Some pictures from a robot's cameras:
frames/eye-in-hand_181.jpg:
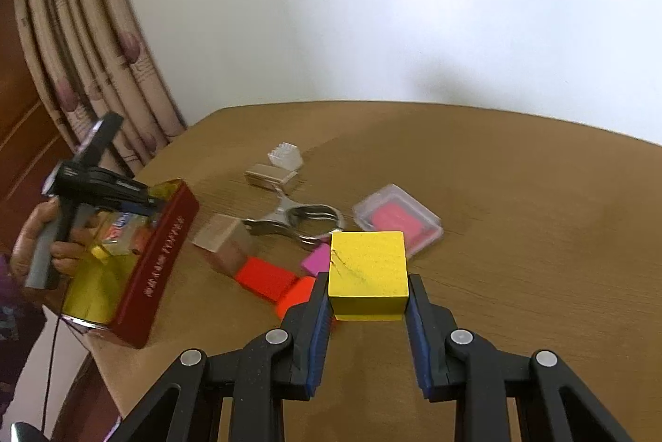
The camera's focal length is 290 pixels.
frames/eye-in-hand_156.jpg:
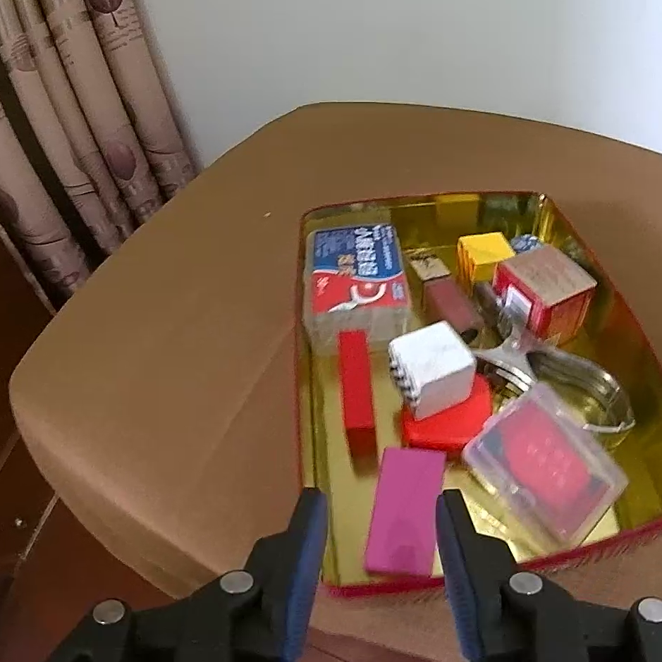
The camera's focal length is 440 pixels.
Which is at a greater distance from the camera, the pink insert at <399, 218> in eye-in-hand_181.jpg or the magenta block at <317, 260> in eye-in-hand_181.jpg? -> The pink insert is more distant.
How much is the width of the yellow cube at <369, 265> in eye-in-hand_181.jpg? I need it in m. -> Around 0.031 m across.
